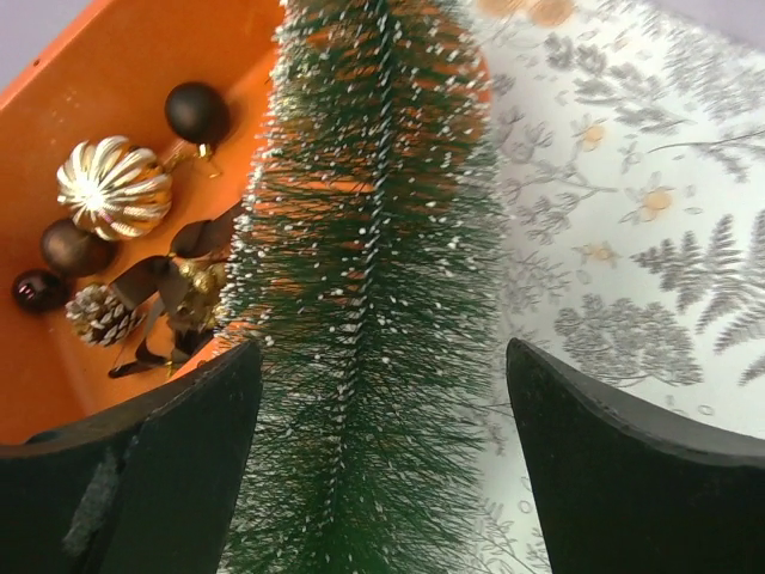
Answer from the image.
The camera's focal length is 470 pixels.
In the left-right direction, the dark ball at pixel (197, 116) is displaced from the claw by 5.5 in left.
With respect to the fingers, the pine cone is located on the left.
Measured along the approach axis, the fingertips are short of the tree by 1.7 in.
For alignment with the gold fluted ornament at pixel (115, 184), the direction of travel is left.
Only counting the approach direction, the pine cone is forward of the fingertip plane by 4.5 in.
